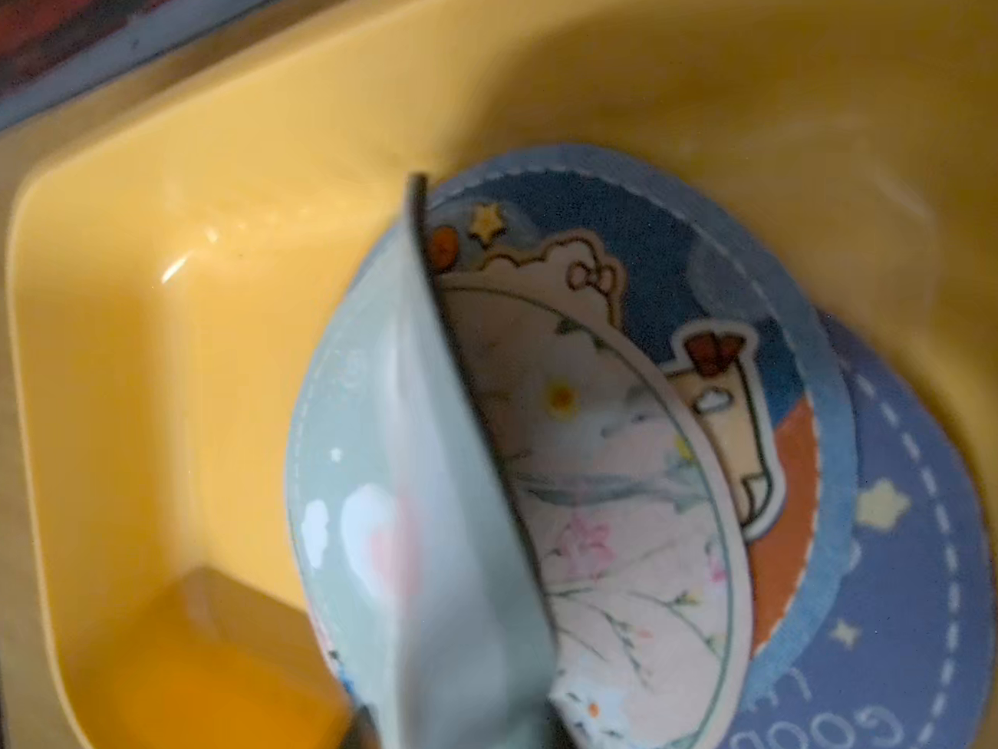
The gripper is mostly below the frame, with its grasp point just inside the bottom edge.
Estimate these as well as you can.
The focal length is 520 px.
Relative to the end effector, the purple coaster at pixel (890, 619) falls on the right.
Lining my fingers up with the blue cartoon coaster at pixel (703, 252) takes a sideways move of 69 mm to the right.
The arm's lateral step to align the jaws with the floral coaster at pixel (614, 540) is 52 mm to the right.
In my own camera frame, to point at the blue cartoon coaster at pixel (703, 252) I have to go up.
